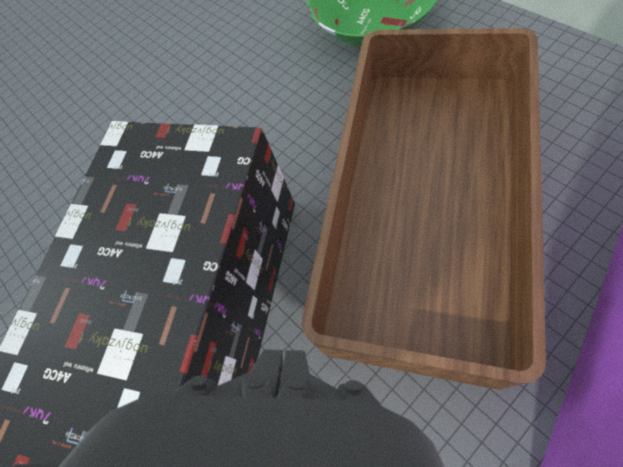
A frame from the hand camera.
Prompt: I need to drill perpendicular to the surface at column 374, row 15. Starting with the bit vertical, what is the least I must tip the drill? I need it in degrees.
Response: approx. 0 deg

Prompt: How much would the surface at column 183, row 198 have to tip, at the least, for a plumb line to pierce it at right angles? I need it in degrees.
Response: approx. 0 deg

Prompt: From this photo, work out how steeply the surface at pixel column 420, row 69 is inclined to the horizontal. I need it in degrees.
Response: approx. 90 deg

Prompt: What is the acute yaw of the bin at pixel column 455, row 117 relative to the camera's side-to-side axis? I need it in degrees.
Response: approx. 78 deg

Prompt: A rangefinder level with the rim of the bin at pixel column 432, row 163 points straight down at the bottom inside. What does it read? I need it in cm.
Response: approx. 4 cm

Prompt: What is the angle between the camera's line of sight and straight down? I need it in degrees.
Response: approx. 27 deg

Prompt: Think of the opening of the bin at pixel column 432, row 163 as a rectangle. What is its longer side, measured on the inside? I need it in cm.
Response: approx. 21 cm

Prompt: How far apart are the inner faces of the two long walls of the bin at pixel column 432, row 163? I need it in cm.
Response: approx. 10 cm

